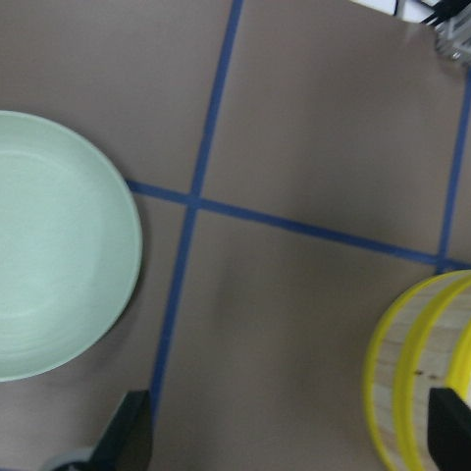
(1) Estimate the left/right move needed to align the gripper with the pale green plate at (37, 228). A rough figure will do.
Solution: 181 mm left
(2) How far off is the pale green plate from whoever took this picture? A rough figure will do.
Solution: 359 mm
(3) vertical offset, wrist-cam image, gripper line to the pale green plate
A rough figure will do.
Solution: 43 mm up
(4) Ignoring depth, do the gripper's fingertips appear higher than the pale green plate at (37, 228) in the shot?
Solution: no
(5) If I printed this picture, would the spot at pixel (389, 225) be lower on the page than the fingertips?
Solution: no
